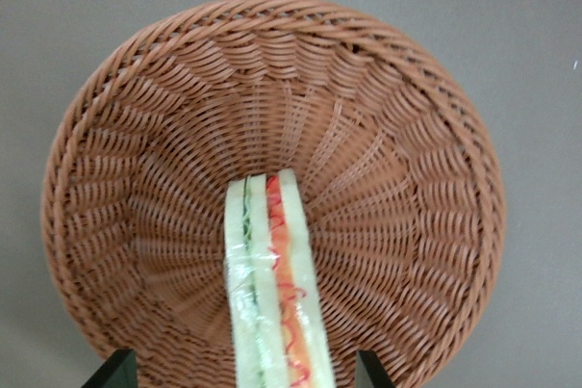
| wrist-cam gripper alignment to the basket at (230, 90) (mm; use signs: + is right and up) | (-18, 133) |
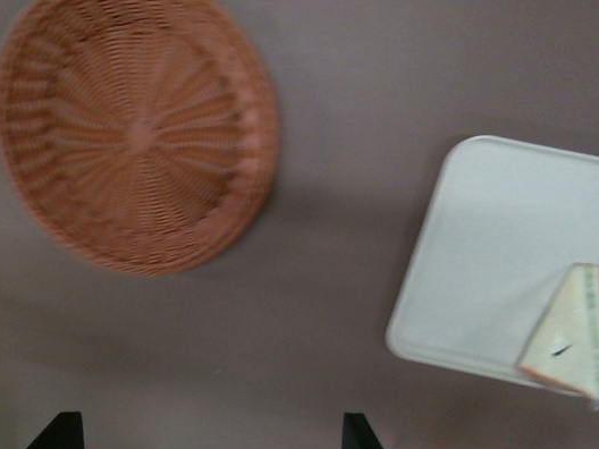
| wrist-cam gripper alignment to the basket at (136, 127) (mm; count right and up as positive) | (-108, 161) |
